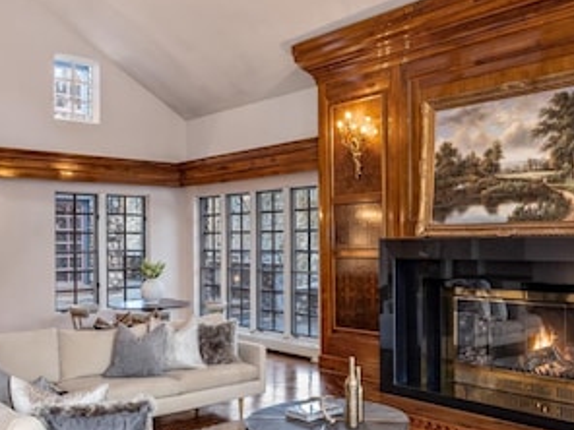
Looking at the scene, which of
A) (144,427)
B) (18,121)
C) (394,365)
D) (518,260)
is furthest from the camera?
(18,121)

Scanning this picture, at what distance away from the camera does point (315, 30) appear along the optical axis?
7.08m

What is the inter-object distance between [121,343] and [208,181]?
4.61 meters

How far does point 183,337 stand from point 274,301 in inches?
146

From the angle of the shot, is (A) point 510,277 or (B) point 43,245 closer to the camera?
(A) point 510,277

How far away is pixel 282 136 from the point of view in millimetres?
8795

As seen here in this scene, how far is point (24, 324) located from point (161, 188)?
284 cm

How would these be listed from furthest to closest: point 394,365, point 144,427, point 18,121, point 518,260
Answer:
point 18,121 > point 394,365 > point 518,260 > point 144,427

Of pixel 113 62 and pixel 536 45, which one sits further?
pixel 113 62

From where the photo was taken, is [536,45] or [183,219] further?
[183,219]

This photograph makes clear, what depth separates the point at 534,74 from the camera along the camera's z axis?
5276mm

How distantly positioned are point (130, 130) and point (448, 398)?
649 centimetres

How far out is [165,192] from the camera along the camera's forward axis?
34.4 ft

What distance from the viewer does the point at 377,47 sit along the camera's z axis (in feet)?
21.4

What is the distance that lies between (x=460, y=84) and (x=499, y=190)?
3.60 feet

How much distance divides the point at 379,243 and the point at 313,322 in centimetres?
267

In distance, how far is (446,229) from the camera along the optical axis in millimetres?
5745

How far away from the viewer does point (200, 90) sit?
374 inches

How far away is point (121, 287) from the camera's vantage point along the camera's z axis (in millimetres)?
9978

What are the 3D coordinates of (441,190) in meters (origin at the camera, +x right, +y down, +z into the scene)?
(1.42, -0.22, 5.84)

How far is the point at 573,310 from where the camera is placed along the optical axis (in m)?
5.09

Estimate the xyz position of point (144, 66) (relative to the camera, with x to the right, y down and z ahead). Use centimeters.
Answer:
(-201, -211, 961)

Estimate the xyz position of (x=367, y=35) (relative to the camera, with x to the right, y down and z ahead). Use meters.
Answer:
(0.82, -1.78, 6.52)
